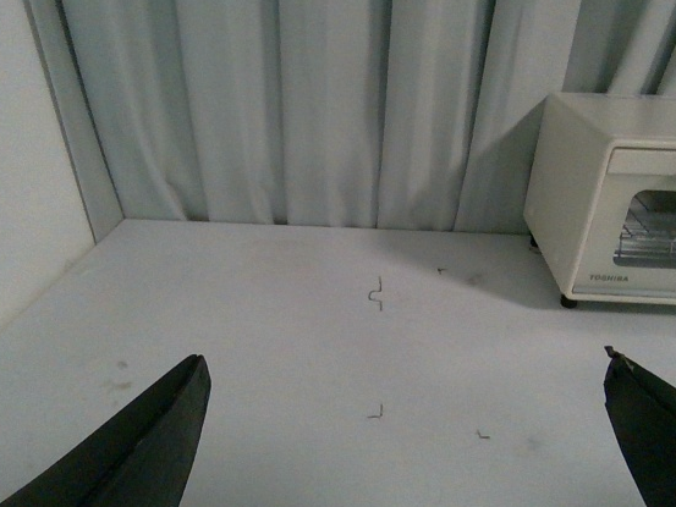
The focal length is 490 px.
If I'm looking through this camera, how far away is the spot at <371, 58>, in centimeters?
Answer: 56.0 centimeters
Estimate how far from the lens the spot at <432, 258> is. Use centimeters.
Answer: 63.9 centimeters
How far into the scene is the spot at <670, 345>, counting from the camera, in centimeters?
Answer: 49.7 centimeters
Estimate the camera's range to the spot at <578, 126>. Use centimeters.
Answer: 48.4 centimeters
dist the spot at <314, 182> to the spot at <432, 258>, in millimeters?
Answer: 186 millimeters
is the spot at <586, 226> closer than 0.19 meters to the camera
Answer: nope
